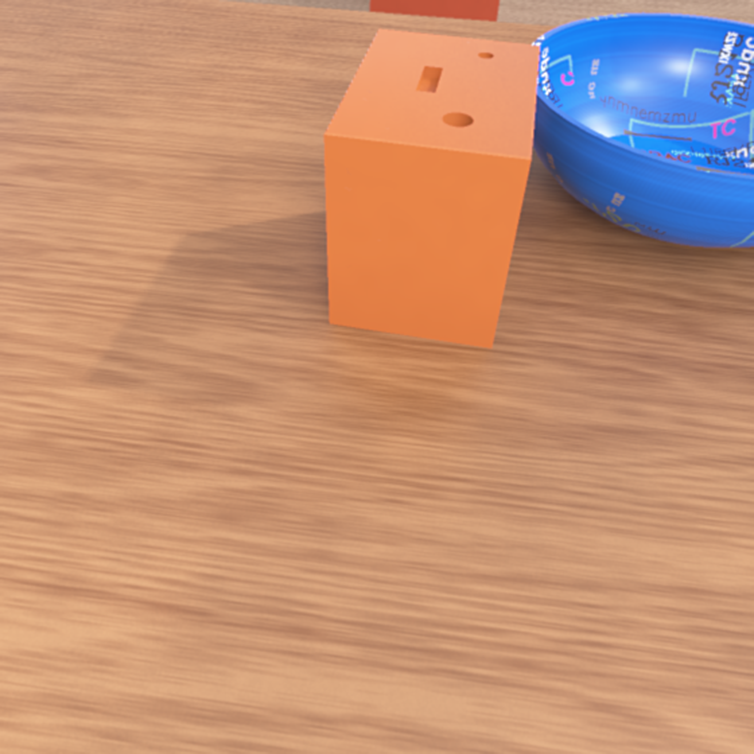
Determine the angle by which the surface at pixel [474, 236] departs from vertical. About 0 deg.
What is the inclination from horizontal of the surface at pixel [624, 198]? About 69 deg.
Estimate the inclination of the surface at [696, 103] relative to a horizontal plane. About 44 deg.
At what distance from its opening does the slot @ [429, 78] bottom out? About 0.4 cm.
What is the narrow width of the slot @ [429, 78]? About 0.7 cm.
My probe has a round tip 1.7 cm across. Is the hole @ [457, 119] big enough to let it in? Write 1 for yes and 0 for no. 0
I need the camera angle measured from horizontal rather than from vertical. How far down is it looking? About 47 deg.
